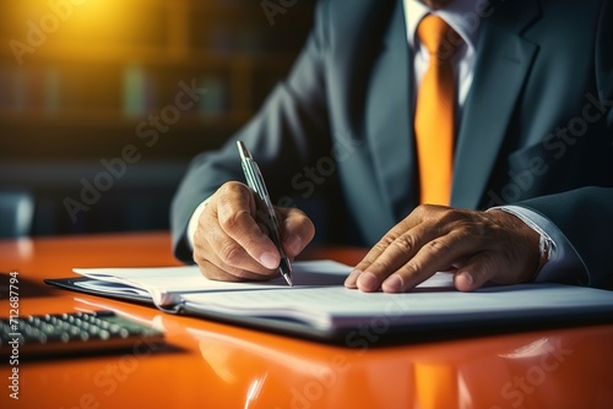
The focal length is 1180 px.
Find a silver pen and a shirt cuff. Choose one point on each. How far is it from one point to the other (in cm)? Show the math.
Silver pen: at (264, 207), depth ≈ 116.0 cm
Shirt cuff: at (559, 252), depth ≈ 111.4 cm
Difference across the image ≈ 28.4 cm
Depth difference = 116.0 − 111.4 = 4.6 cm
Straight-line distance = √(difference across the image² + depth difference²) = √(28.4² + 4.6²) = 28.8 cm
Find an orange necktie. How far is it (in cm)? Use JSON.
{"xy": [437, 113], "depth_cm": 148.4}
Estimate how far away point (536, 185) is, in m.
1.431
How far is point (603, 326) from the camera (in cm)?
95.9
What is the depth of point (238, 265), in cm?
110.1
